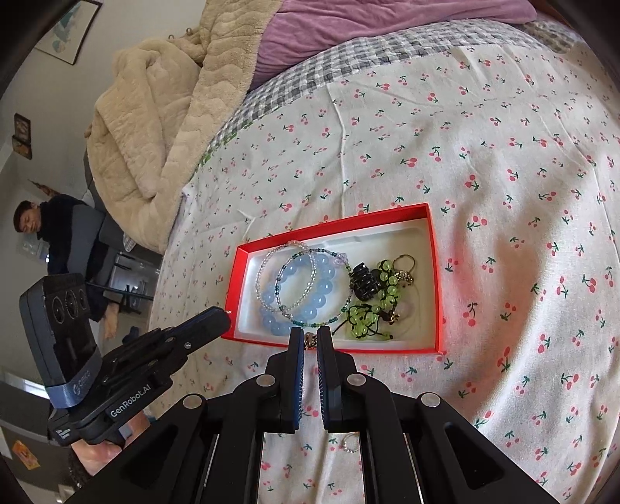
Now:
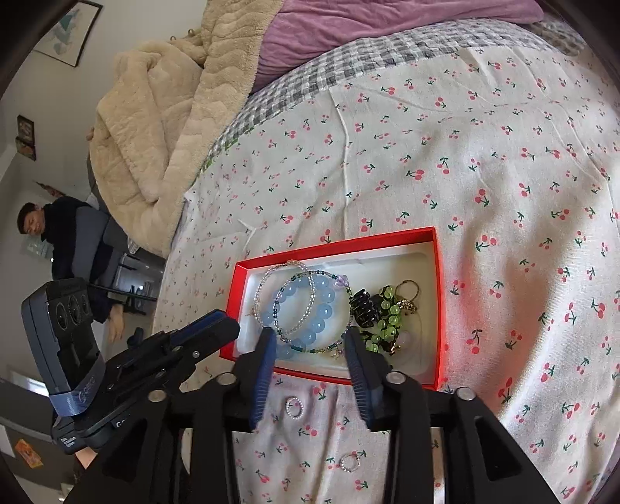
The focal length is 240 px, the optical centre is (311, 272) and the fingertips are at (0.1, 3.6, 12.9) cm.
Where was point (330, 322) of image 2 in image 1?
[331, 297]
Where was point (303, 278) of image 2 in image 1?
[304, 257]
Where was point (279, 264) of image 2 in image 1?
[280, 246]
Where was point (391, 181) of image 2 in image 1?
[386, 168]
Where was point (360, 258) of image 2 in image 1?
[358, 236]
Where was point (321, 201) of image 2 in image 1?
[319, 189]
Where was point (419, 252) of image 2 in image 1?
[414, 228]
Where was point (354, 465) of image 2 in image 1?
[357, 445]
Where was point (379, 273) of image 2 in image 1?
[377, 248]
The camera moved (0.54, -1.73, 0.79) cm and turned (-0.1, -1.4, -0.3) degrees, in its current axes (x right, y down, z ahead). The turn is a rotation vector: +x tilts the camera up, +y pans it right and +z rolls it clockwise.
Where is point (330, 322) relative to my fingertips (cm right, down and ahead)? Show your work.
Match in image 1: (331, 297)
Lens distortion: small
With the camera's turn undone = (331, 297) rotated by (0.1, 1.4, 0.3) degrees = (337, 297)
Disparity in y = 297 - 322 = -25 px
Pixels from centre = 297 - 272 = 25 px
Depth = (focal length * move down - pixels from centre * move ahead) / disparity = (240 * (-1.73) - 25 * 0.79) / (-25) = (-415.2 - 19.75) / (-25) = -434.95 / (-25) = 17.4 cm
Right of the camera = (x - centre x) * depth / focal length = (330 - 311) * 17.4 / 240 = 1.4 cm
Down from the camera = (y - centre y) * depth / focal length = (322 - 272) * 17.4 / 240 = 3.6 cm
From the fingertips = (right, down, depth) - fingertips = (1.4, 3.6, 17.4) - (0.1, 3.6, 12.9) = (1.3, 0.0, 4.5) cm
Between the fingers? no
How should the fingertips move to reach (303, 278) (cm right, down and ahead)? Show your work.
Match in image 1: (304, 257)
Lens distortion: small
With the camera's turn undone = (304, 257) rotated by (0.1, 1.4, 0.3) degrees = (310, 257)
Disparity in y = 257 - 278 = -21 px
Pixels from centre = 257 - 272 = -15 px
Depth = (focal length * move down - pixels from centre * move ahead) / disparity = (240 * (-1.73) - (-15) * 0.79) / (-21) = (-415.2 - (-11.85)) / (-21) = -403.35 / (-21) = 19.2 cm
Right of the camera = (x - centre x) * depth / focal length = (303 - 311) * 19.2 / 240 = -0.6 cm
Down from the camera = (y - centre y) * depth / focal length = (278 - 272) * 19.2 / 240 = 0.5 cm
From the fingertips = (right, down, depth) - fingertips = (-0.6, 0.5, 19.2) - (0.1, 3.6, 12.9) = (-0.7, -3.1, 6.3) cm
Between the fingers? no
